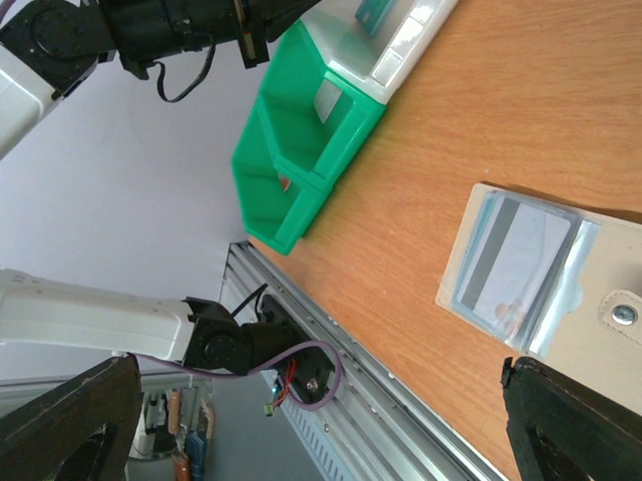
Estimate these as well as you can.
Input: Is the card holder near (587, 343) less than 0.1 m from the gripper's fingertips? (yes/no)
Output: No
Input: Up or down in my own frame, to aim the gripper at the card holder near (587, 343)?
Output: Down
